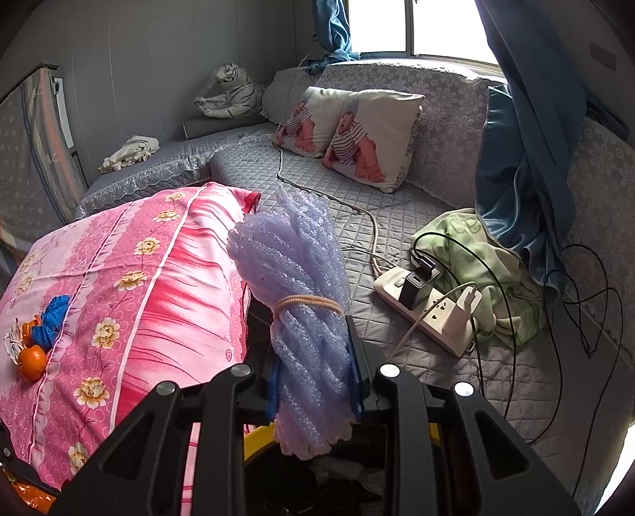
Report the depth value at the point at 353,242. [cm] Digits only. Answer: 54.4
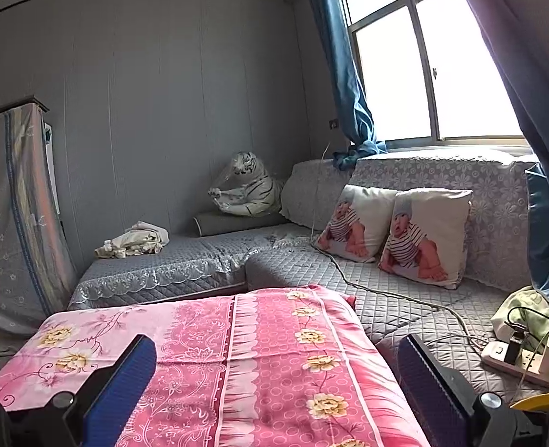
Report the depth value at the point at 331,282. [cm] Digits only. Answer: 105.4
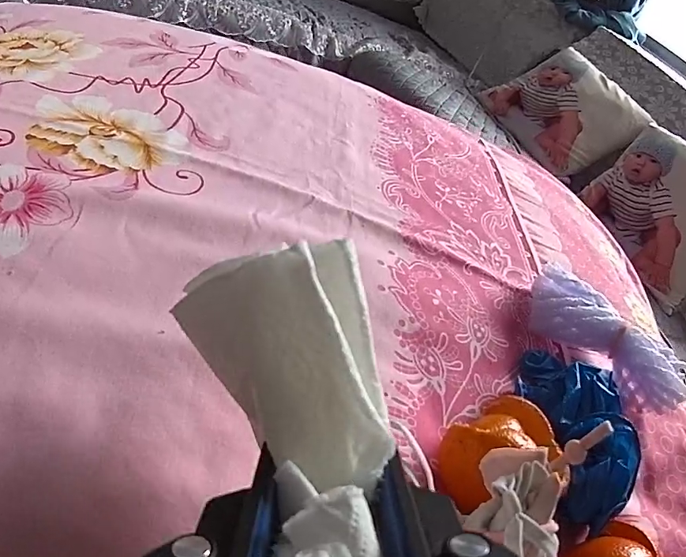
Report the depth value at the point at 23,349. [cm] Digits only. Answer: 14.5
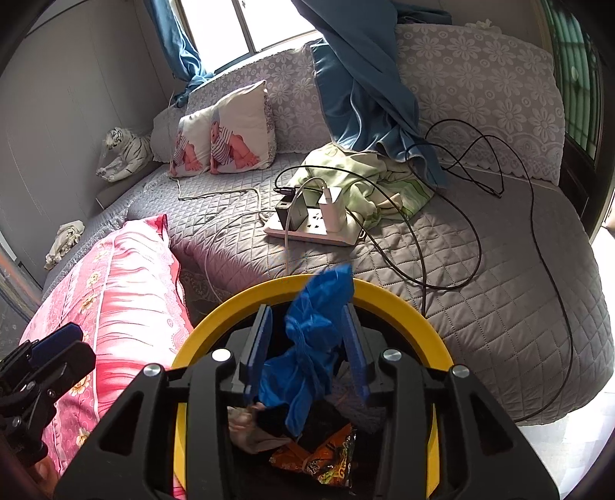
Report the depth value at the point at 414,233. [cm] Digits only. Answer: 39.6
